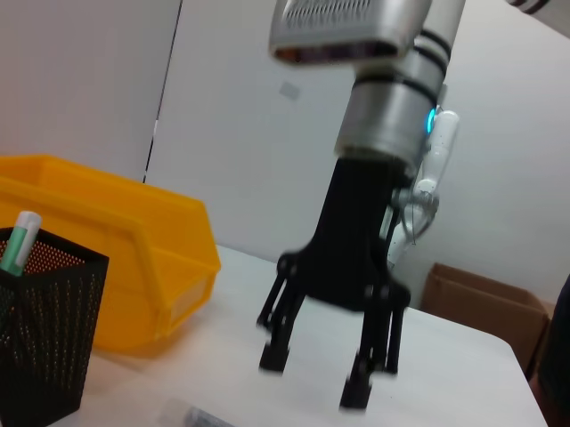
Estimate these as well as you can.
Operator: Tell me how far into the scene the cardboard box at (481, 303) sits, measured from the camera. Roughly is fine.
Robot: The cardboard box at (481, 303) sits 2.52 m from the camera.
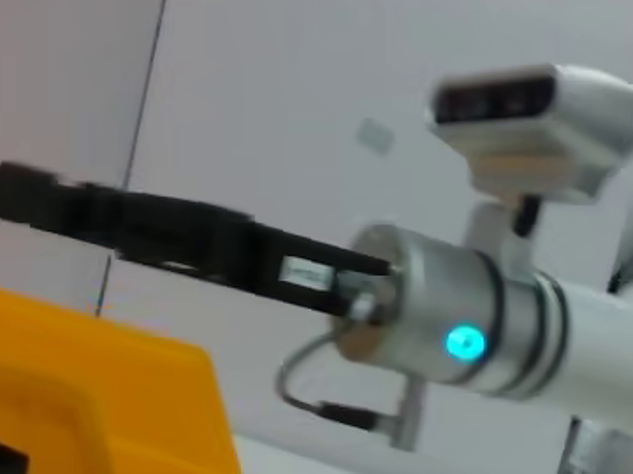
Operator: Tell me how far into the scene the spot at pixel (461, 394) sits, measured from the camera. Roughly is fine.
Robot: The spot at pixel (461, 394) sits 0.85 m from the camera.
